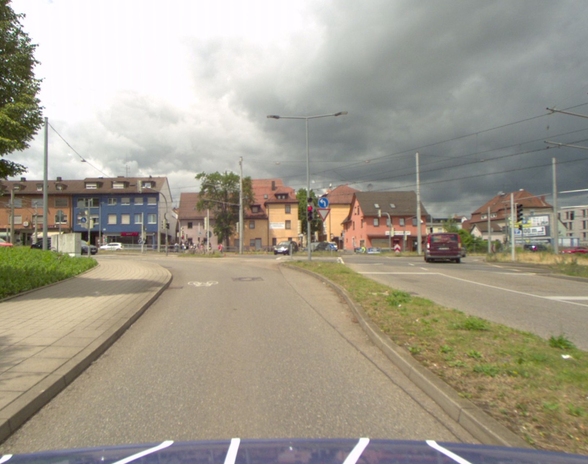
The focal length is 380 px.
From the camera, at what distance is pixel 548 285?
1360 centimetres

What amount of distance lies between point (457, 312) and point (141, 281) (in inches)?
390

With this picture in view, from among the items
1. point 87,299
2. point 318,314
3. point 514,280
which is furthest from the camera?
point 514,280

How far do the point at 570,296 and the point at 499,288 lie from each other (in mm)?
1805

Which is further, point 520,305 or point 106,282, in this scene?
point 106,282

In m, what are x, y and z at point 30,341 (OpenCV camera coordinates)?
(-4.10, 1.69, 5.25)

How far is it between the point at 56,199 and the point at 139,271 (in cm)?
5299

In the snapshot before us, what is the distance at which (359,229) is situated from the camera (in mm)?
69567

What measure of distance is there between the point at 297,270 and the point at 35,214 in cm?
5871

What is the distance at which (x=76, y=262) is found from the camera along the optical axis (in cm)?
1651

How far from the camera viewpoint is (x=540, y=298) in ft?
35.6

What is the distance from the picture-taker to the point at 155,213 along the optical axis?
6047 cm

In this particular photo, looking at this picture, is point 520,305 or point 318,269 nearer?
point 520,305

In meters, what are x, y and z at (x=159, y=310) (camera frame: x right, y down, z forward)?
(-3.28, 1.87, 8.66)

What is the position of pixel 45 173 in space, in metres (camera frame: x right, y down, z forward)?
(-19.41, -4.61, 27.10)

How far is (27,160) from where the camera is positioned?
853 centimetres

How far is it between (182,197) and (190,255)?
1423 inches

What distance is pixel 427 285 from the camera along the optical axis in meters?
13.5

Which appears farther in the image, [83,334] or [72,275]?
[72,275]

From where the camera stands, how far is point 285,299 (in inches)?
398

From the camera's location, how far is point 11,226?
2274 inches

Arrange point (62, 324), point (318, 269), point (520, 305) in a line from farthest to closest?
point (318, 269), point (520, 305), point (62, 324)

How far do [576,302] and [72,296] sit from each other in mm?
12632
